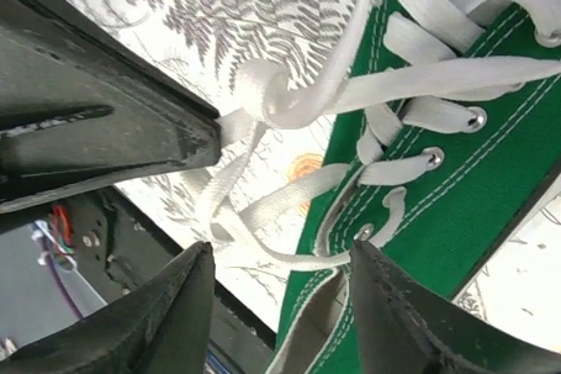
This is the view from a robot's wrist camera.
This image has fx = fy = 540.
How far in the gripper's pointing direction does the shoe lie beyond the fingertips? Something like 0.047 m.
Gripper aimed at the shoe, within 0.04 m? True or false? False.
